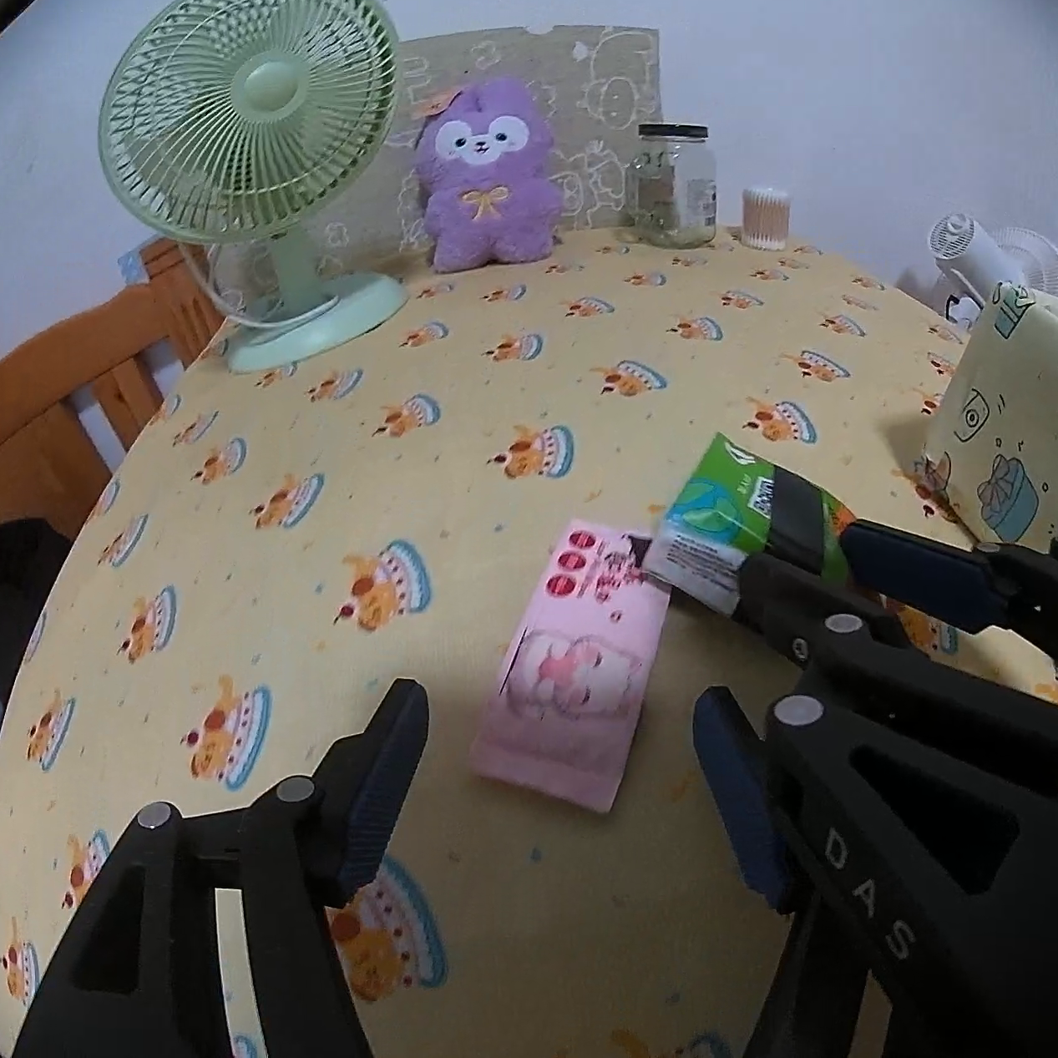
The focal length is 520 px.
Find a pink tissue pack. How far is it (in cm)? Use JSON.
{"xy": [570, 676], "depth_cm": 14.1}
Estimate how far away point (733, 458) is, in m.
0.151
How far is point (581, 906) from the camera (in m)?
0.101
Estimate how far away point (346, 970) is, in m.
0.089
